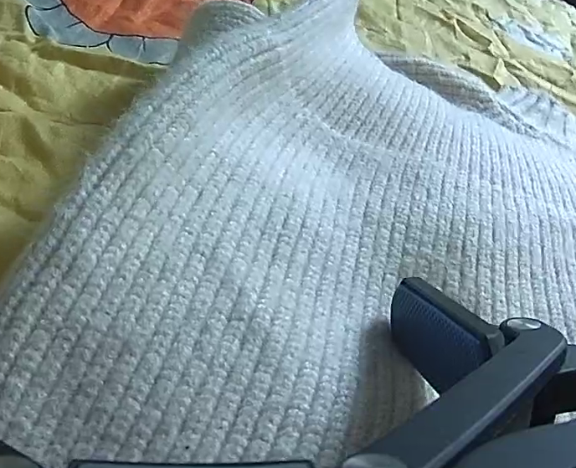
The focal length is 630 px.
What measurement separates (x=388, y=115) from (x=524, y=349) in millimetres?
140

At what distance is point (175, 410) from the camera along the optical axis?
11.5 cm

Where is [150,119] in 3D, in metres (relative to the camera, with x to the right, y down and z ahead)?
(-0.034, -0.028, 0.150)

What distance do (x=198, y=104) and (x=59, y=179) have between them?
61 millimetres

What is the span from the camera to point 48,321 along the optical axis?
116mm

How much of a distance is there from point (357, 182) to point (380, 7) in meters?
0.259

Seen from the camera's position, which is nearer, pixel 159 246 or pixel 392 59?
pixel 159 246

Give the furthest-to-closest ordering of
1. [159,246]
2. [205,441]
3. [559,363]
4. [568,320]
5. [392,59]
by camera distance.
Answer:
[392,59]
[568,320]
[159,246]
[205,441]
[559,363]

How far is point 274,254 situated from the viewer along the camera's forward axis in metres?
0.148

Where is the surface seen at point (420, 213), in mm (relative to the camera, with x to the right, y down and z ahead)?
(40, -5, 187)

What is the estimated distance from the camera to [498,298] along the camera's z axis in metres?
0.166

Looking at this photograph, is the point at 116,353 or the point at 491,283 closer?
the point at 116,353

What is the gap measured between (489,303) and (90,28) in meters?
0.215

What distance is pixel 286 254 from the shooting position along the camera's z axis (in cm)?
15.0

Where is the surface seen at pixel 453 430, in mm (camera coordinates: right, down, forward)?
(21, 25, 75)

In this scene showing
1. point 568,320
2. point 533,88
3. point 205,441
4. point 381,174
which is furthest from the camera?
point 533,88

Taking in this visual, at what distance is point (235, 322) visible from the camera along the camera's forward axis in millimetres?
130

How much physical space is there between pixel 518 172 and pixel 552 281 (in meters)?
0.058

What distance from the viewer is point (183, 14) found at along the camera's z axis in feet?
1.004

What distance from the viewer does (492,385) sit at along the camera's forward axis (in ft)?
0.274

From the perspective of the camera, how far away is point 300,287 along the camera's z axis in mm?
145

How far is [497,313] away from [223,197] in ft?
0.259

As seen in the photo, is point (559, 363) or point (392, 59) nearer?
point (559, 363)
